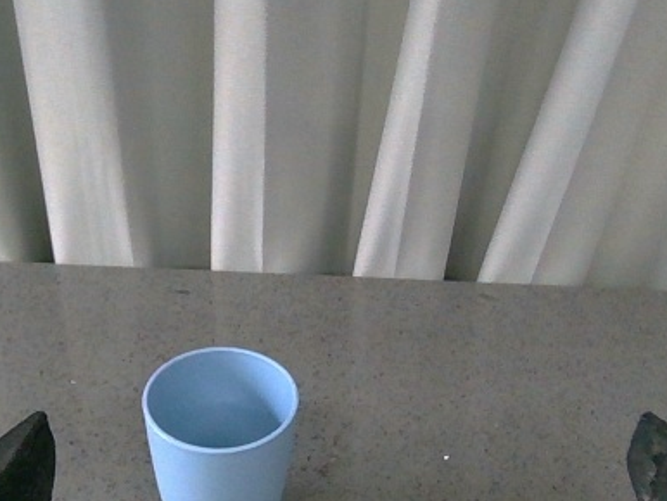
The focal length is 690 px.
1. Judging by depth only, is the spot at (272, 399) nearer to the viewer than the blue cup near (220, 453)? True or false?
False
2. The spot at (47, 394) to the blue cup near (220, 453), how far? (Unit: centimetres) Number only.
23
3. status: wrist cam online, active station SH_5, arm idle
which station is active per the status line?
SH_5
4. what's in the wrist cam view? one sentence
An empty light blue cup sits on a speckled grey-brown surface in front of pale curtains, with dark gripper tips at the left and right edges.
5. Can you measure the spot at (652, 275) to the spot at (168, 227)? (Unit: centimetres) Number only.
47
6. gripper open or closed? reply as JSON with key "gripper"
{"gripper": "open"}
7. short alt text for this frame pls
Light blue cup on a speckled countertop
